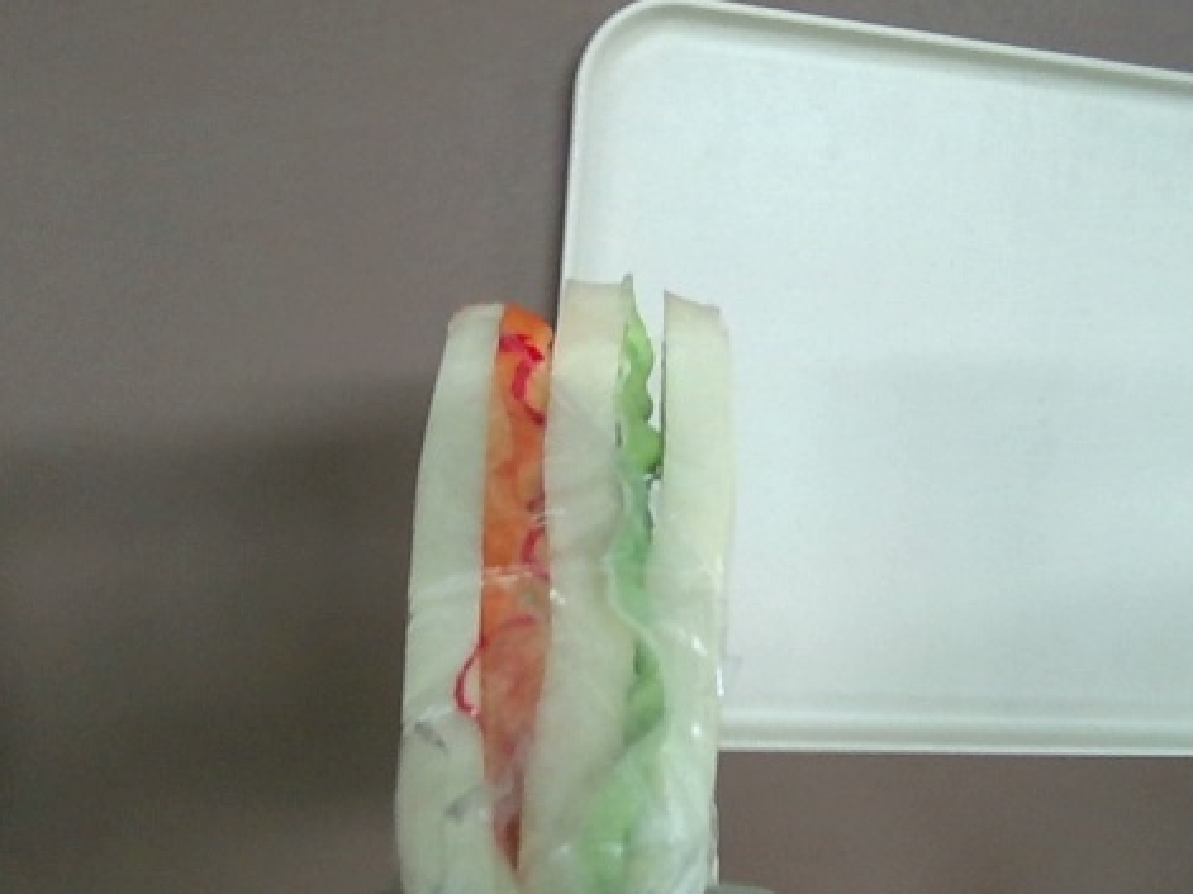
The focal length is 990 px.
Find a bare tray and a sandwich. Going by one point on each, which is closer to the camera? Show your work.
Bare tray: pixel (1062, 368), depth ≈ 38.6 cm
Sandwich: pixel (561, 674), depth ≈ 14.1 cm
Depths: 14.1 < 38.6
Closer: sandwich
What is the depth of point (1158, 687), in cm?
41.7
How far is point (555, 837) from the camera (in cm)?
12.8
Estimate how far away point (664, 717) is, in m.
0.139
